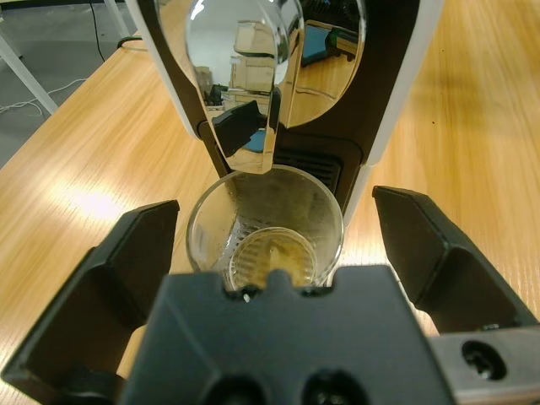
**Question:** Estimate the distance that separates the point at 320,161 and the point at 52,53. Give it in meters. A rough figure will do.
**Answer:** Around 2.84 meters.

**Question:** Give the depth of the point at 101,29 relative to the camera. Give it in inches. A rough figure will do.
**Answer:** The point at 101,29 sits about 79 inches away.

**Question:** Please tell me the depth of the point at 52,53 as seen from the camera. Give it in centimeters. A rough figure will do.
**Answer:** About 192 centimeters from the camera.

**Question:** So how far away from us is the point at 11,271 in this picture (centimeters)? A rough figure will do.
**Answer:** I'd estimate 23 centimeters.

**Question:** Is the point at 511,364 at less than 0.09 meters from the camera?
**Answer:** yes

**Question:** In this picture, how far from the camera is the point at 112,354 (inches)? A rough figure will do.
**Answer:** It's 3 inches away.

